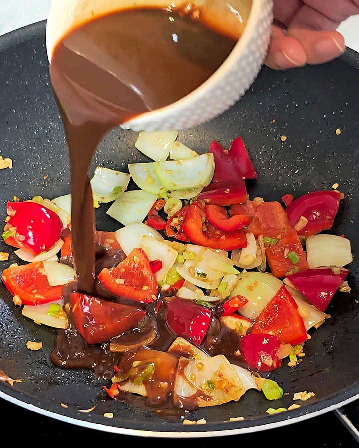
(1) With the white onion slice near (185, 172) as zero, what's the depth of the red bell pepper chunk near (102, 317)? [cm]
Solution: -6.9
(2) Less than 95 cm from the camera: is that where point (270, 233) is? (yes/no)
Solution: yes
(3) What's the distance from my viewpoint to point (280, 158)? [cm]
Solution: 48.0
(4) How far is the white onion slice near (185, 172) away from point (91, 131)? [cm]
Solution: 12.5
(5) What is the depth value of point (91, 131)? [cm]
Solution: 35.4
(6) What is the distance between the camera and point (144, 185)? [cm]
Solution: 47.9
